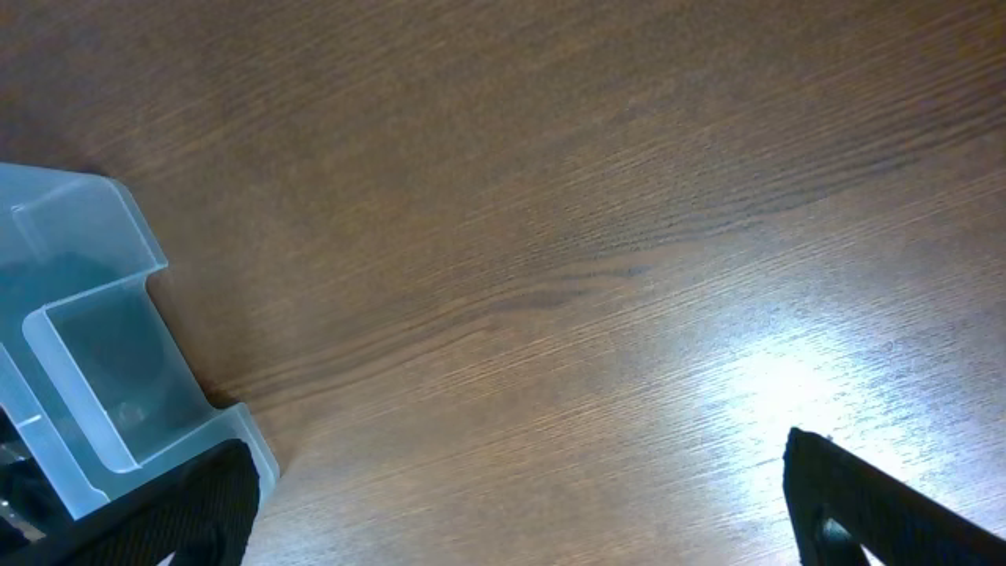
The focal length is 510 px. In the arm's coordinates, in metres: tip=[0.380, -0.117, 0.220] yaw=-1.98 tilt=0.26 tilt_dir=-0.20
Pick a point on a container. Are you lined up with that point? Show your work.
Container: pixel (110, 411)
Where the gripper would land: (520, 273)
Gap right in the image ≈ -0.213 m
Gap up in the image ≈ -0.063 m
Image right, in the arm's axes = (cos(yaw), sin(yaw)) = (cos(-1.98), sin(-1.98)) = (-0.398, -0.917)
Image up, in the arm's axes = (-sin(yaw), cos(yaw)) = (0.917, -0.398)
Move = gap right * image right + gap up * image up = -0.213 * (-0.398, -0.917) + (-0.063) * (0.917, -0.398) = (0.027, 0.220) m
Target = tip + move = (0.380, -0.117) + (0.027, 0.220) = (0.407, 0.103) m
Length of the move = sqrt(0.027^2 + 0.220^2) = 0.222 m
Lined up (within 0.02 m)? 0.222 >= 0.02, so no
